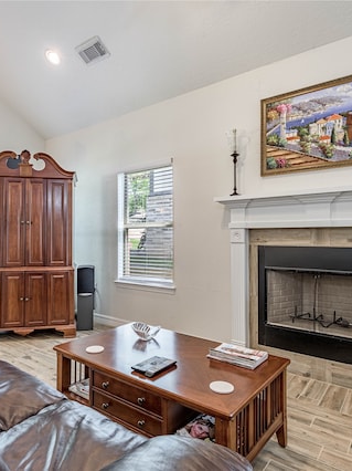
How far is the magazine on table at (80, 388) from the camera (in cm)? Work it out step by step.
Edges: (87, 378), (87, 400)
Actual size ~ 13.8 cm
Size in pixels = 400 - 378 = 22 px
Focal length ~ 330 px
Distance = focal length * actual size / size in pixels = 330 * 13.8 / 22 = 207.0 cm
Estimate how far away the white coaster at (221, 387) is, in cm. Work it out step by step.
Edges: (208, 385), (234, 389)
Actual size ~ 12.3 cm
Size in pixels = sqrt((234 - 208)**2 + (389 - 385)**2) = 26 px
Distance = focal length * actual size / size in pixels = 330 * 12.3 / 26 = 156.1 cm
